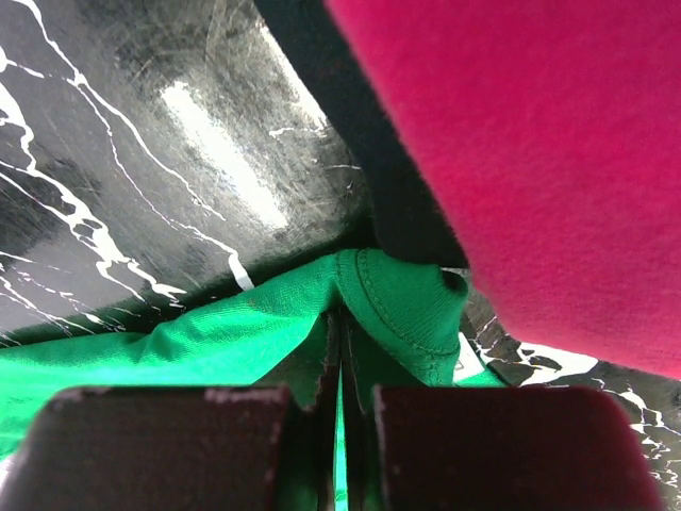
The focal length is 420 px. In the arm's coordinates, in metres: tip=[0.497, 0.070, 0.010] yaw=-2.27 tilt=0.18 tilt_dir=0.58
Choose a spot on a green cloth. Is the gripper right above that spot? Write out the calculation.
Green cloth: at (226, 343)
Spot straight below the gripper: (341, 308)
Error right in the picture ≈ -0.041 m
Error up in the picture ≈ -0.009 m
Picture right, in the arm's axes = (cos(yaw), sin(yaw)) = (cos(-2.27), sin(-2.27)) = (-0.644, -0.765)
Picture up, in the arm's axes = (-sin(yaw), cos(yaw)) = (0.765, -0.644)
Move = error right * picture right + error up * picture up = -0.041 * (-0.644, -0.765) + (-0.009) * (0.765, -0.644) = (0.020, 0.037) m
New position = tip + move = (0.497, 0.070) + (0.020, 0.037) = (0.517, 0.107) m
Length of the move = sqrt(0.020^2 + 0.037^2) = 0.042 m
Lined up (within 0.02 m)? 0.042 >= 0.02, so no
